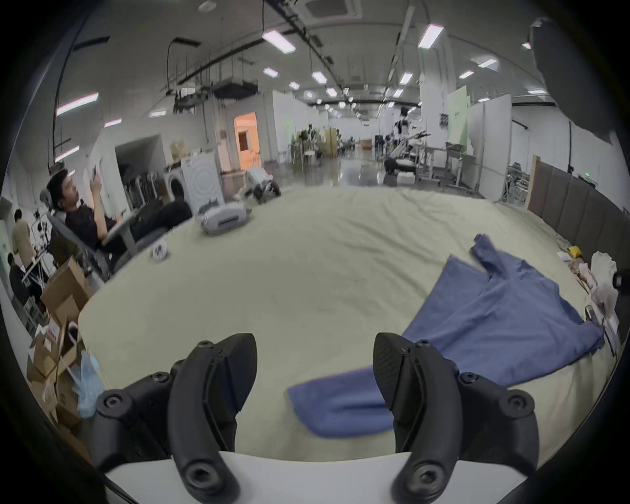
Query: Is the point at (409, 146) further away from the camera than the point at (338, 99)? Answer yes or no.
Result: no
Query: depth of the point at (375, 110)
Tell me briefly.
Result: Close to 5.28 m.
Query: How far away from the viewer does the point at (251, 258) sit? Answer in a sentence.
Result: The camera is 0.47 m from the point at (251, 258).
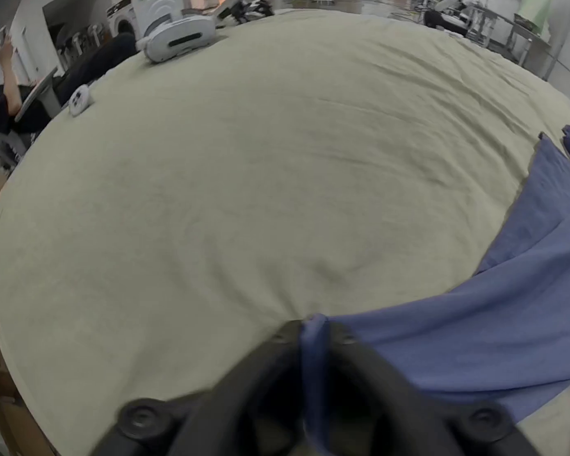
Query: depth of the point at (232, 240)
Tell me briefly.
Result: Close to 0.14 m.
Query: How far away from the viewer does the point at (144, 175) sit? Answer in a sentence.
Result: The camera is 0.19 m from the point at (144, 175).
